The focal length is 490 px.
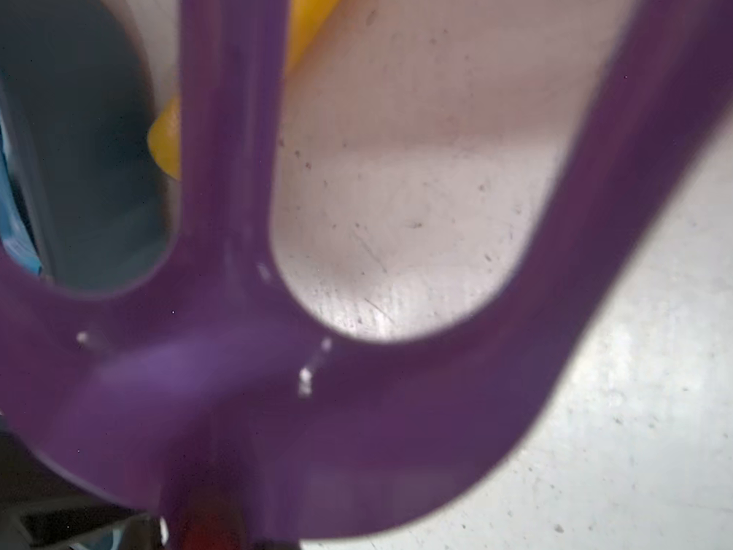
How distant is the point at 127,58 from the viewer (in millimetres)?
159

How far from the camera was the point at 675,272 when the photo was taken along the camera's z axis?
0.13m

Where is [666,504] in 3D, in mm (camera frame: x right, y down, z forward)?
(74, 56, 158)

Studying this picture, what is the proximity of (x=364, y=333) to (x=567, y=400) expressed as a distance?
0.193 feet

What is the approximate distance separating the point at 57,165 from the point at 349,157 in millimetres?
92

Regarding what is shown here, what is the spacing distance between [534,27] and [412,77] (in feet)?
0.09

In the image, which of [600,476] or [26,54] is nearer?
[26,54]

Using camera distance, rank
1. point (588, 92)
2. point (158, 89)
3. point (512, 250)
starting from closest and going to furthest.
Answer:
point (588, 92)
point (512, 250)
point (158, 89)

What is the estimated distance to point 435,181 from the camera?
0.14 meters

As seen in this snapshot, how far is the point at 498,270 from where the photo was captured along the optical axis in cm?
14.9

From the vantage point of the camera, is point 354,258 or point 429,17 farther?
point 354,258

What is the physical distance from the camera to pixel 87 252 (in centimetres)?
15.3

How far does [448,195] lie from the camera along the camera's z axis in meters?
0.14

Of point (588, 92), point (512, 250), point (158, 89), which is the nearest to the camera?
point (588, 92)

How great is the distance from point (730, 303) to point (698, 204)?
0.071 ft

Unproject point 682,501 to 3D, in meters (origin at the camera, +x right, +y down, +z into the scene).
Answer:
(0.076, 0.054, 0.156)

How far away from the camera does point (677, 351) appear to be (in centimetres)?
14.1

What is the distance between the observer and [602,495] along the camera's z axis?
0.17 meters

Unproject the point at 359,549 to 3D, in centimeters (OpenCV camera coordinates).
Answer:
(-0.5, 11.2, 22.4)

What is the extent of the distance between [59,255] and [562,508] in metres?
0.17

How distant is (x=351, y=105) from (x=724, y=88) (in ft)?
0.25

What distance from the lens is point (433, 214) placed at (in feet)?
0.49

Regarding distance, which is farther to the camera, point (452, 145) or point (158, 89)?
point (158, 89)
